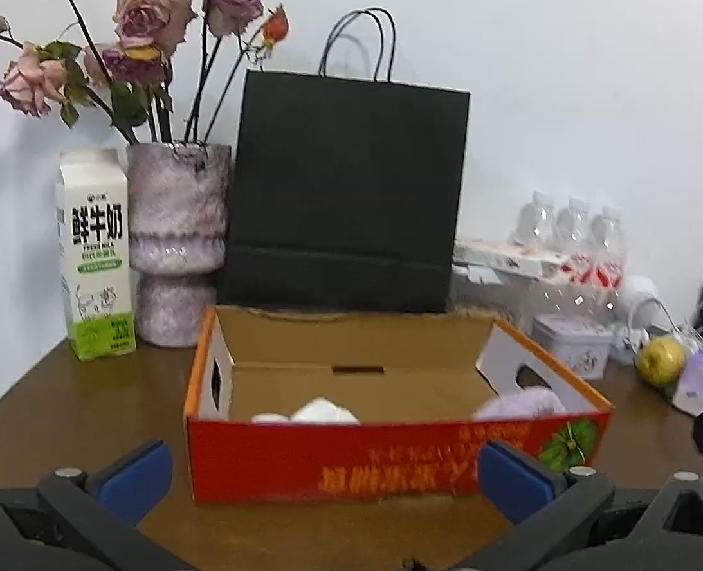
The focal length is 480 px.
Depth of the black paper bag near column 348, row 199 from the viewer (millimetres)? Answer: 529 mm
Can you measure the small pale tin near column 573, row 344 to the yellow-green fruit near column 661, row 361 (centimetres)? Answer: 14.1 cm
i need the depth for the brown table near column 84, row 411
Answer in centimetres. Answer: 38.5 cm
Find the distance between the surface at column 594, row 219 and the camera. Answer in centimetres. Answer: 67.0 cm
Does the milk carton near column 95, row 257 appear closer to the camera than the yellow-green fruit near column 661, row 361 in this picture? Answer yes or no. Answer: yes
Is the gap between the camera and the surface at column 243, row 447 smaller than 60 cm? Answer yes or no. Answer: yes
